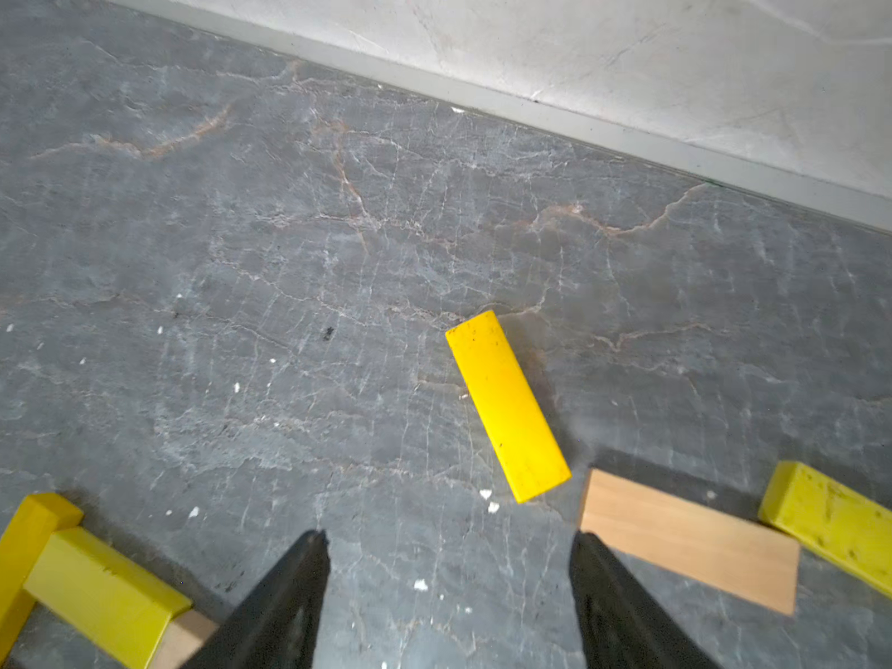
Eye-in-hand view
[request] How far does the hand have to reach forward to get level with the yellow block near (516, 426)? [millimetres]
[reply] 90 millimetres
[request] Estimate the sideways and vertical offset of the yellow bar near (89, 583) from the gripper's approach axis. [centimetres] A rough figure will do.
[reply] 20 centimetres to the left, then 11 centimetres down
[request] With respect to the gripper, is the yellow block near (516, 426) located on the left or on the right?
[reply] right
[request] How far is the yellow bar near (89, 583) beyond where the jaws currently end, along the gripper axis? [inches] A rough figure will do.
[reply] 2 inches
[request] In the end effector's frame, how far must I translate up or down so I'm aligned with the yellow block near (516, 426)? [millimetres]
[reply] 37 millimetres down
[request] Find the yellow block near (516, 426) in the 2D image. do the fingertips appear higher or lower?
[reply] lower
